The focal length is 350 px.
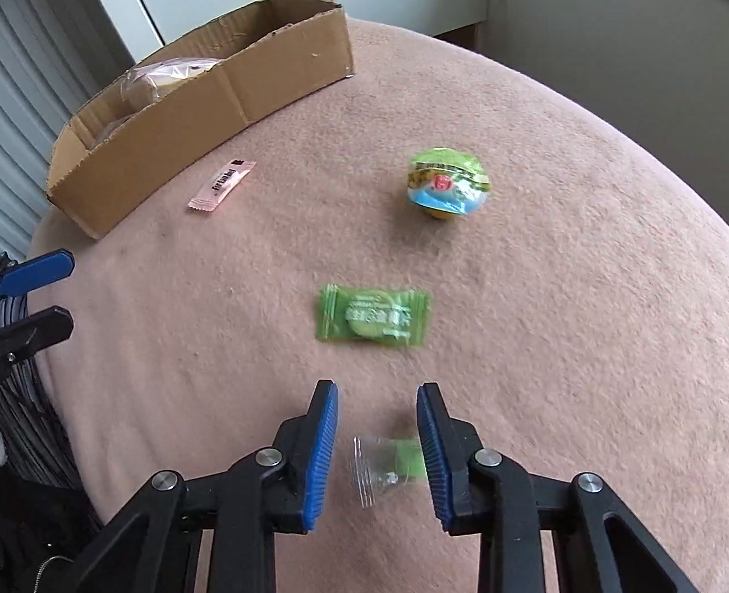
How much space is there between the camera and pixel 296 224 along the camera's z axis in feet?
0.577

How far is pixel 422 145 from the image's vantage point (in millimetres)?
189

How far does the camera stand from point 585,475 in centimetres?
6.2

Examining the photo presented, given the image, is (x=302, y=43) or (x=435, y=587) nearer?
(x=435, y=587)

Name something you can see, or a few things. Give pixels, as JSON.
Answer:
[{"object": "small clear-and-green candy", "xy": [388, 463]}]

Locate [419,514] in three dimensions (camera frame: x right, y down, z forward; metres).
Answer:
(0.020, 0.080, 0.108)

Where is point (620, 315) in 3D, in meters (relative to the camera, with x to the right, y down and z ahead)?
(0.118, 0.008, 0.127)

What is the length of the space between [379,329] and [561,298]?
0.083 metres

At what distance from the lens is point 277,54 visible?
0.190 metres

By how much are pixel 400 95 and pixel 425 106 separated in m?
0.022

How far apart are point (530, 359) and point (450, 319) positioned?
0.038 meters

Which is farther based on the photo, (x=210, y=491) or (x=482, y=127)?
(x=482, y=127)

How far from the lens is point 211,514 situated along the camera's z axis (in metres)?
0.062

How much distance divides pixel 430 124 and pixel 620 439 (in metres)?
0.201

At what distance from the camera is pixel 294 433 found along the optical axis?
91 millimetres

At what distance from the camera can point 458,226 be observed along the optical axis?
16.1 centimetres

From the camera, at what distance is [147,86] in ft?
0.638

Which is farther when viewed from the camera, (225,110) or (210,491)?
(225,110)
